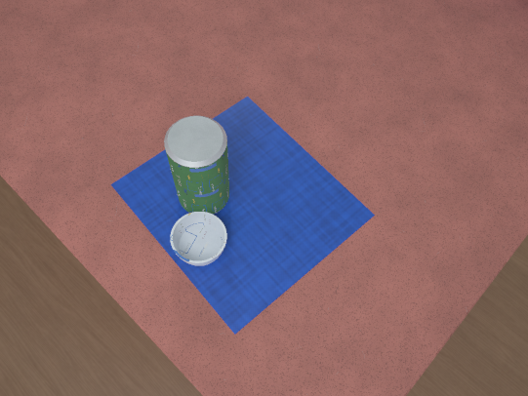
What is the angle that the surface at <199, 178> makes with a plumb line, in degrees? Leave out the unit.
0
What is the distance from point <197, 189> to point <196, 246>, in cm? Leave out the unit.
7.9
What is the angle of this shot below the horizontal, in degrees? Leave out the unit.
61
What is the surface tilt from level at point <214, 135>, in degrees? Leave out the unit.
0
